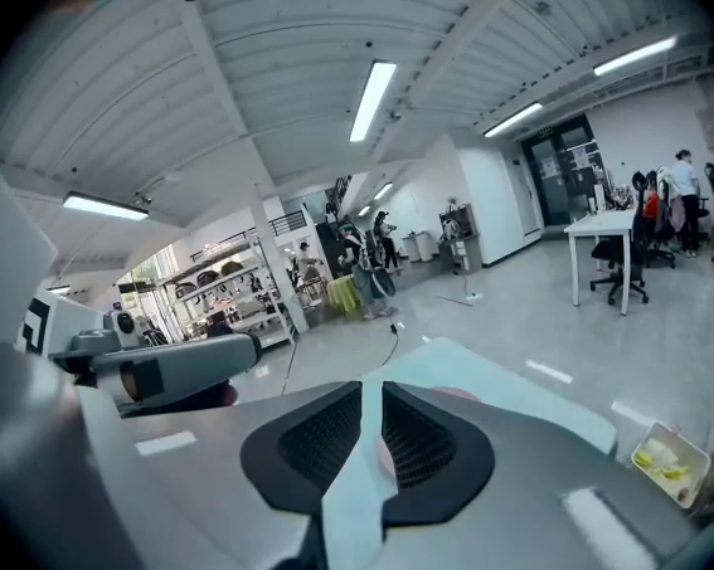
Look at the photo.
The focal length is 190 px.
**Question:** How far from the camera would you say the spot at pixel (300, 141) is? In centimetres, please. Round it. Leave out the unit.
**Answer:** 239

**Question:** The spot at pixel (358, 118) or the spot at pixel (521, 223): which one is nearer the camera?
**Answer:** spot at pixel (358, 118)

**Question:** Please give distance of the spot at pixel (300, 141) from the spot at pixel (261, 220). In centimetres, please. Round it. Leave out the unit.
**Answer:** 164

